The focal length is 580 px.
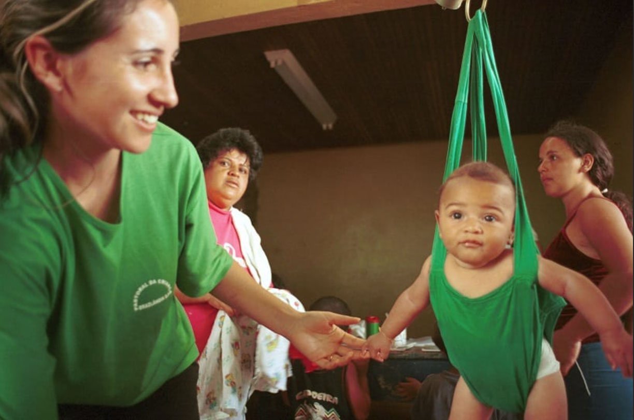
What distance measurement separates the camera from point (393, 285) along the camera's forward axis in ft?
3.28

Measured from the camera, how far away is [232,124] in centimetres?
117

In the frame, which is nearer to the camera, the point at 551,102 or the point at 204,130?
the point at 551,102

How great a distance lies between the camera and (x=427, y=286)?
89 cm

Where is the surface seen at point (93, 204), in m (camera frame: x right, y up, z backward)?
(-0.35, 0.01, -0.91)

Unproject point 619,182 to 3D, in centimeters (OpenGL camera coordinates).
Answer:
(44, 4, -85)

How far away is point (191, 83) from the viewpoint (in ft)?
3.89

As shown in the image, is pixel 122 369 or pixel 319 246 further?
pixel 319 246

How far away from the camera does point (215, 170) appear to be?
111 centimetres

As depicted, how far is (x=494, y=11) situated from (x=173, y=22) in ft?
1.81

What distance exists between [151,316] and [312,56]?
57cm

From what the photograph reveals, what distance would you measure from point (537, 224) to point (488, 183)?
102 mm

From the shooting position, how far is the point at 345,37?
3.67 ft

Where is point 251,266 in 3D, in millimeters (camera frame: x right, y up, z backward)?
(-124, -106, -1101)

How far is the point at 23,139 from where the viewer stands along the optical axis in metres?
0.88

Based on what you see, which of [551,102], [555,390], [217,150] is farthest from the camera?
[217,150]

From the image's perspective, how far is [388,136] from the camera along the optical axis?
111 cm

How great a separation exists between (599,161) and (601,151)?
0.02 metres

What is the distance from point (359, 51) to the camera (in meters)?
1.12

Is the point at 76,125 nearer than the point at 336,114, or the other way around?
the point at 76,125

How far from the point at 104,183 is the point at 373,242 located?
1.57ft

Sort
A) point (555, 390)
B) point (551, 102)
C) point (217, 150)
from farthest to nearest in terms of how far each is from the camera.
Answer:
point (217, 150)
point (551, 102)
point (555, 390)

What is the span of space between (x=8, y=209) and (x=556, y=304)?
0.81 metres
